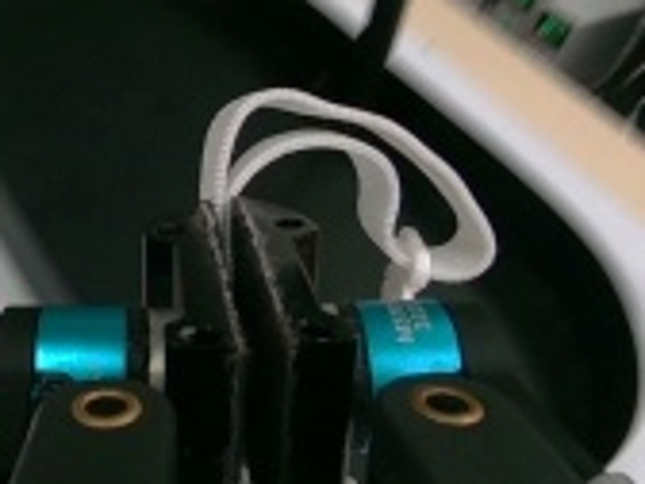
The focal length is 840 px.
**Say the depth of the point at <374, 90>. No need to be exact.**
12 inches

**The point at <193, 5> and the point at <305, 355>: which of them is farther from the lens?**
The point at <193, 5>

**Camera-to-point at <117, 71> range? No need to be exact.**
13 inches

**Between the point at <577, 228> and the point at <28, 351>, what's the distance? No need to be exact.**
9 inches

**The point at <232, 389> and the point at <577, 228>: which of them is farther from the lens?**
The point at <577, 228>

